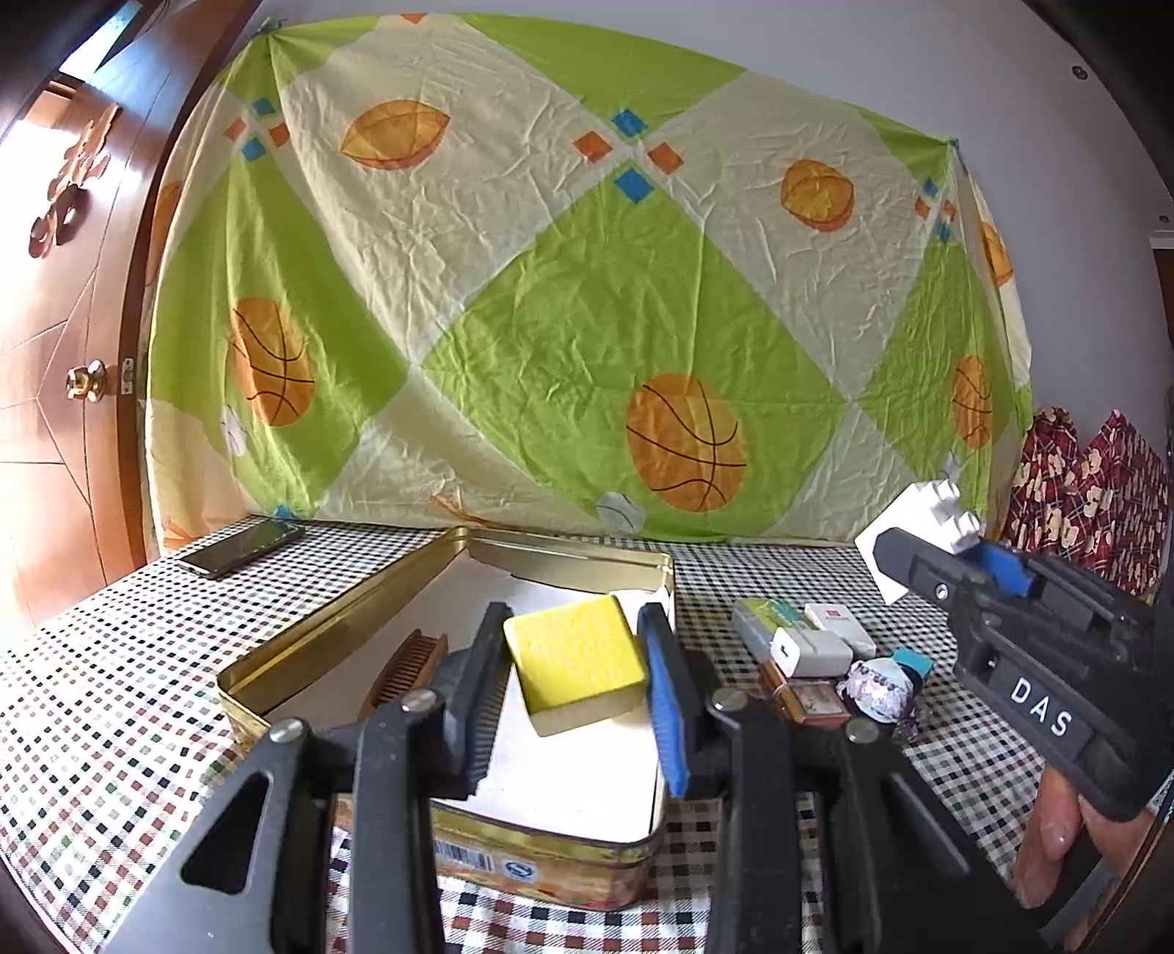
Prompt: From the phone, which vertical direction in the image leads to the gold tin located at (601, 875)? Say up or down.
Response: Down

Prompt: The gold tin located at (601, 875) is fixed. To meet it, should the phone go farther from the camera or closer to the camera? Reply with one of those two words.
Response: Closer

Prompt: which way does the phone need to move to get to the gold tin located at (601, 875)? left or right?
Response: Right

Prompt: In the displayed image, does the brown comb lie down or up relative to the gold tin located at (601, 875)?
Response: Up

Prompt: Move the brown comb, not the camera: which way, horizontally, gets it centred in the image?
Response: Right

Prompt: The yellow block located at (577, 657) is fixed. To meet it, should the brown comb go farther from the camera or closer to the camera? Reply with one of those two words.
Response: Closer

Prompt: The yellow block located at (577, 657) is the destination. Which way should the phone be pushed: left or right?
Response: Right

